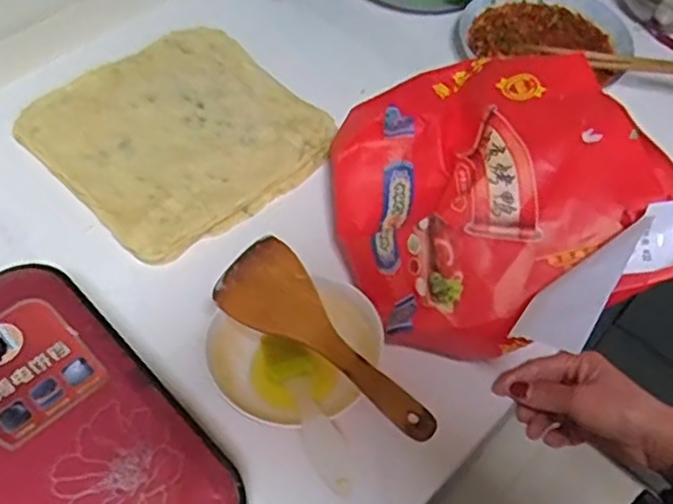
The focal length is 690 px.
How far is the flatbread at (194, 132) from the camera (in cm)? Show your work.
Endpoints: (13, 132), (335, 123)
Actual size ≈ 33.6 cm
Size in pixels = sqrt((335 - 13)^2 + (132 - 123)^2) = 322 px
Depth = focal length * actual size / size in pixels = 690 * 33.6 / 322 = 72.0 cm
